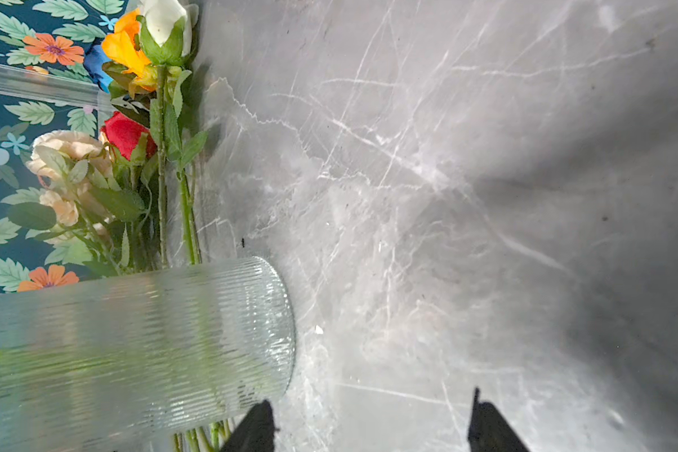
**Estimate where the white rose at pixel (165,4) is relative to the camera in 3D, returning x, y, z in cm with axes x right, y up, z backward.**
(-16.8, 15.6, -31.2)

